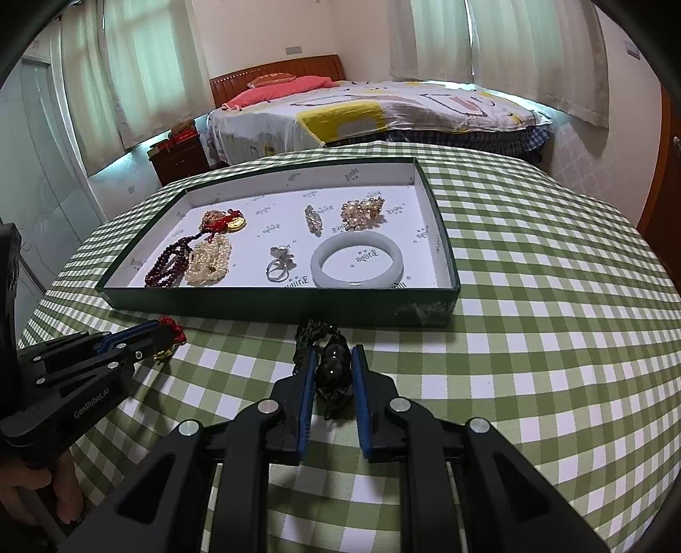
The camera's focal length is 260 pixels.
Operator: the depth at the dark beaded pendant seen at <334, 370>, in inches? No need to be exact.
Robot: I'd say 4in.
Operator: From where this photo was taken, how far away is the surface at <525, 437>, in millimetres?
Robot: About 92mm from the camera.
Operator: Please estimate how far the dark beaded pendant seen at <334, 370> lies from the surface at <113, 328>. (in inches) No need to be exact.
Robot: I'd say 9in.
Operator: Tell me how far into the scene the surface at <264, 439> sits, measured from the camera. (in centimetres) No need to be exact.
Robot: It's 6cm away.
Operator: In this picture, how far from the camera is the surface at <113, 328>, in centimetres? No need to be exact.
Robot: Its depth is about 19cm.
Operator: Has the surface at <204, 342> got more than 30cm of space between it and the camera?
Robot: No
